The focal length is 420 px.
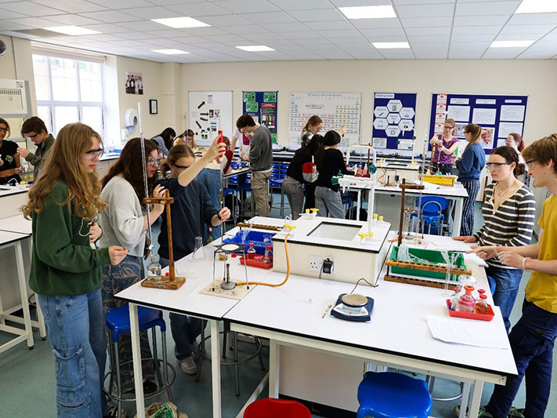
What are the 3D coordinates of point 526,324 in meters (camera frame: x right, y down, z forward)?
(1.14, 0.53, 1.92)

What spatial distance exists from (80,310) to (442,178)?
4233 mm

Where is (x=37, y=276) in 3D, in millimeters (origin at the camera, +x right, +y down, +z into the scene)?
(-998, 279, 1759)

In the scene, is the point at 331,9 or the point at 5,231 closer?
the point at 5,231

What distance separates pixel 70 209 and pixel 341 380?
1508 mm

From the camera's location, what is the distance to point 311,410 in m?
2.27

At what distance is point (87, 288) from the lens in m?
1.81

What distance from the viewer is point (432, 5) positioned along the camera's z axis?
3.71m

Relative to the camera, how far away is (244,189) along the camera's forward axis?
6003 millimetres

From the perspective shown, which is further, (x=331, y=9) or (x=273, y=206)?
(x=273, y=206)

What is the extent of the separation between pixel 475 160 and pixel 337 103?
367cm

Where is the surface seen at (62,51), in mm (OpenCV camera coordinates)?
(-3564, -2598, 7006)

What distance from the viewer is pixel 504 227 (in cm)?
226

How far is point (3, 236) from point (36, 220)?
4.97 feet

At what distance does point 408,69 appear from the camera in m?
7.56

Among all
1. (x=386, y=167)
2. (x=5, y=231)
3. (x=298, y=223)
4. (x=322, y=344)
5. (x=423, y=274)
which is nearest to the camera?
(x=322, y=344)

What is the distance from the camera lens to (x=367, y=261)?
6.84 ft

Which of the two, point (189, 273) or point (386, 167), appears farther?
point (386, 167)

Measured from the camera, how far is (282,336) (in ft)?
5.57

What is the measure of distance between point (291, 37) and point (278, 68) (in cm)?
280

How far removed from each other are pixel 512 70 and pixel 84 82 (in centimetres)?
751

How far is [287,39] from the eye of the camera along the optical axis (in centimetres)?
579

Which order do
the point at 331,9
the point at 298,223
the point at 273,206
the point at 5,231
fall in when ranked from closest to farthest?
the point at 298,223 → the point at 5,231 → the point at 331,9 → the point at 273,206
